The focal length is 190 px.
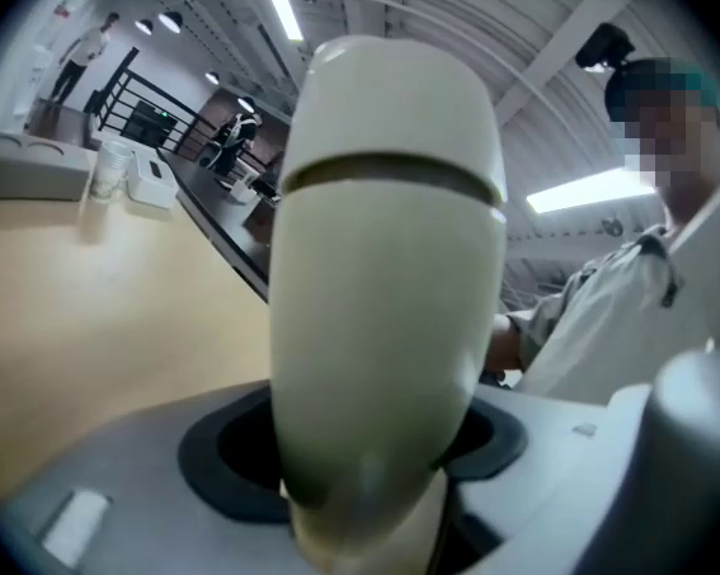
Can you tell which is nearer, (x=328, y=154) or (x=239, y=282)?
(x=328, y=154)

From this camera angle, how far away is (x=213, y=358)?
23.0cm

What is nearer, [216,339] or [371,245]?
[371,245]

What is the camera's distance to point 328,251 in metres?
0.05

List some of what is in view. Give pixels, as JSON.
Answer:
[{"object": "travel cup", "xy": [382, 297]}]

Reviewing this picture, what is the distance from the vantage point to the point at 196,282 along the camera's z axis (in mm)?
301

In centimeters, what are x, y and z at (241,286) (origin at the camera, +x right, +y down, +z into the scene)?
(-28.4, -0.3, 41.3)

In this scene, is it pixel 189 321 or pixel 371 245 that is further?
pixel 189 321

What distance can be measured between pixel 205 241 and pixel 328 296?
21.72 inches

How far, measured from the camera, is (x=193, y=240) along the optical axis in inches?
14.64

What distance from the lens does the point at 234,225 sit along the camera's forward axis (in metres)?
0.62

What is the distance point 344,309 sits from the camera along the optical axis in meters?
0.05

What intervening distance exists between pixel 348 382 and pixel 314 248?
0.04 m

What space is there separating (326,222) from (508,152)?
2700mm

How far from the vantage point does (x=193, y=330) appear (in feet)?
0.76

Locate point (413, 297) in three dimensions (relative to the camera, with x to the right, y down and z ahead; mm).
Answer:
(13, 2, 46)

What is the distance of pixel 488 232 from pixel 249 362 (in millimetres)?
347

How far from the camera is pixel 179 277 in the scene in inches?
10.69
